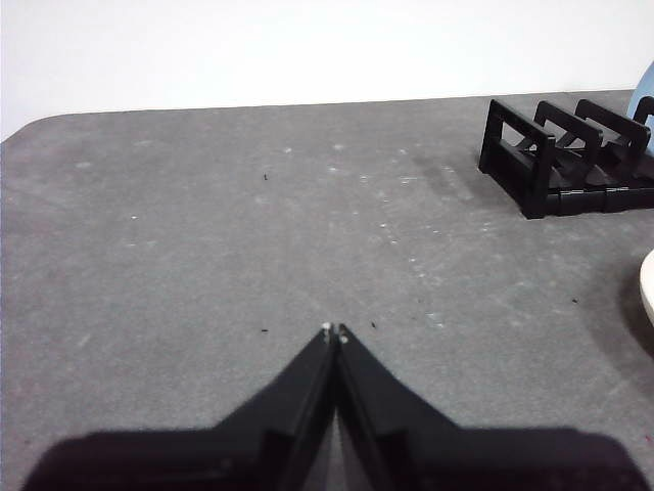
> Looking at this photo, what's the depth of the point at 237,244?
15.4 inches
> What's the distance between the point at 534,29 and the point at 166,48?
21.9 inches
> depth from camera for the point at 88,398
10.3 inches
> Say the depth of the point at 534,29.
28.5 inches
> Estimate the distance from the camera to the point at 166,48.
26.0 inches
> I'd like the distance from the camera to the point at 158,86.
27.0 inches
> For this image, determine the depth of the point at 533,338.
11.8 inches
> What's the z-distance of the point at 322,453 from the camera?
4.1 inches
